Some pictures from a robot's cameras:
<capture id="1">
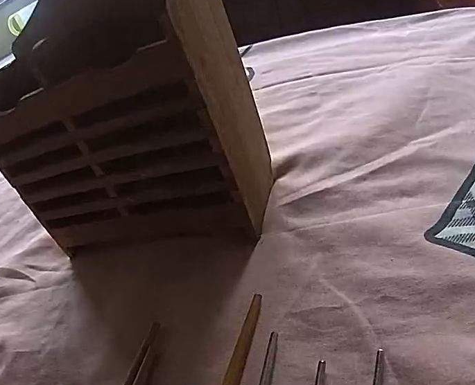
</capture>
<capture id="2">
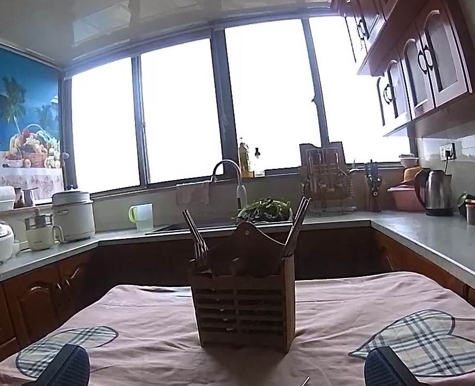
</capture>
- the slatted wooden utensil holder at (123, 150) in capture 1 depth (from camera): 8.4 inches
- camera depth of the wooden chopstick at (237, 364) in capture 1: 6.6 inches
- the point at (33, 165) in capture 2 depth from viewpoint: 83.3 inches
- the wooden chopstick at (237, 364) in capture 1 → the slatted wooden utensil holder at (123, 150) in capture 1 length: 4.7 inches
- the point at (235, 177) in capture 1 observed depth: 8.3 inches
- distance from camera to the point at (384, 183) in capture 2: 74.0 inches
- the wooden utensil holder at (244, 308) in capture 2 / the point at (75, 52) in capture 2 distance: 107.3 inches
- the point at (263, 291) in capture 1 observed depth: 7.8 inches
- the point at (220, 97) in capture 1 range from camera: 7.9 inches
